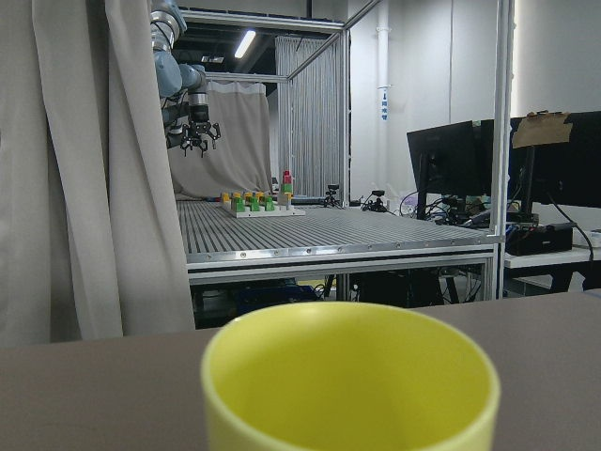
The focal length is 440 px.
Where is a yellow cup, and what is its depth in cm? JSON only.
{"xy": [303, 376], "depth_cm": 14.7}
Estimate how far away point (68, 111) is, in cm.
79.8
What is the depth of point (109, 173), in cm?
84.5
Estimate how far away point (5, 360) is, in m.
0.35
